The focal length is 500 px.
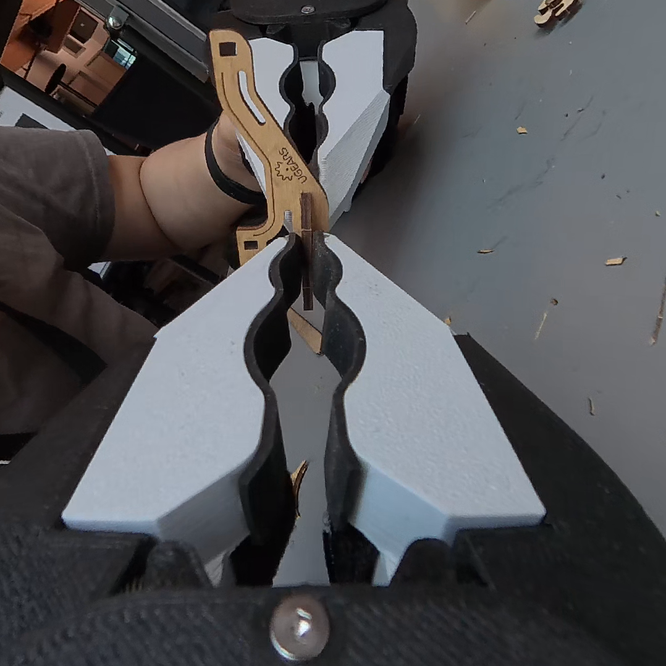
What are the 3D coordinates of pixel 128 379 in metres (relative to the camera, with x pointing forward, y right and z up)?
(0.085, -0.036, -0.008)

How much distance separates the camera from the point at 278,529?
7.69 inches

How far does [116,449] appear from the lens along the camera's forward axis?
7.4 centimetres

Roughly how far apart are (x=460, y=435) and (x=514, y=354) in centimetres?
7.9

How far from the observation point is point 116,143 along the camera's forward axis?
0.81 metres

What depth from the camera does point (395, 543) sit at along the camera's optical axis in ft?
0.24

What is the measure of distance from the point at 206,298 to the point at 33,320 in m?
0.27

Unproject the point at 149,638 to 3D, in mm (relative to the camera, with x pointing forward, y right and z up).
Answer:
(52, -19, -30)

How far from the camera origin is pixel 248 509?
7.4 centimetres

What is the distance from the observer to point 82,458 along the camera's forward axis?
7.2 centimetres

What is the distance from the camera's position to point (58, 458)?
7.2cm

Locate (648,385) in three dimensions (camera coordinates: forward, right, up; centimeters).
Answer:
(11.7, 7.0, -1.1)

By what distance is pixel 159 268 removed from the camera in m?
2.40

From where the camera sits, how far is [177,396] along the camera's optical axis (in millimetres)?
82
